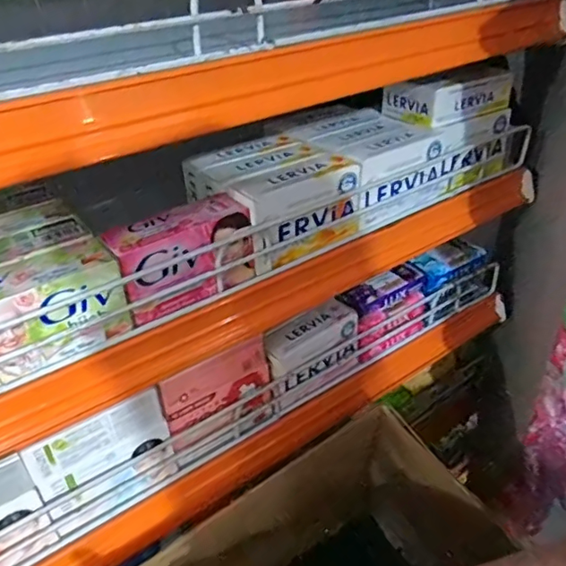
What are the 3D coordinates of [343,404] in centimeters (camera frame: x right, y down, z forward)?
(5.8, 11.7, 50.7)

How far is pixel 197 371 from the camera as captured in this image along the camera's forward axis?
1.273 ft

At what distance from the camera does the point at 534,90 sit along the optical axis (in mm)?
542

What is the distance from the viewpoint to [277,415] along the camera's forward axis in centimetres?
45.5

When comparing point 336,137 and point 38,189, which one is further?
point 336,137

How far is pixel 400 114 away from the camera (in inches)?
17.61

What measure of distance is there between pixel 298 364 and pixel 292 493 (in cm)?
12.5

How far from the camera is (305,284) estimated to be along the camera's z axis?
404 mm

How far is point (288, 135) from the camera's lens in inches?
16.90

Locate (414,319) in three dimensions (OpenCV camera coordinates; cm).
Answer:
(12.9, 3.5, 51.6)

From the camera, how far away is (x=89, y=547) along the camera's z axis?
379 millimetres

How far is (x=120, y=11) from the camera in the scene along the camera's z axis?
0.56m

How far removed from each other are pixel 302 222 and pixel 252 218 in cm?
4.3

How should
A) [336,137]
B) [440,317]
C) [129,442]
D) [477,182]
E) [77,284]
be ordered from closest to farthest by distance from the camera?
[77,284] < [129,442] < [336,137] < [477,182] < [440,317]

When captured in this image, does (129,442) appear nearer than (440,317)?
Yes

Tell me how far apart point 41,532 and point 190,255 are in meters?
0.22

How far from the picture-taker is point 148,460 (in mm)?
388

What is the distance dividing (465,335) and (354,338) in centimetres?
17.3

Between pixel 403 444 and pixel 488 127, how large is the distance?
290 millimetres

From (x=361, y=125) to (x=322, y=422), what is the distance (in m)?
0.28

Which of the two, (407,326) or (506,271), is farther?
(506,271)

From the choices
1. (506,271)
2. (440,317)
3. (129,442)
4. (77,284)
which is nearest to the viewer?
(77,284)

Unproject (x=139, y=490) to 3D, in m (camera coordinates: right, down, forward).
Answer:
(-0.110, 0.159, 0.401)
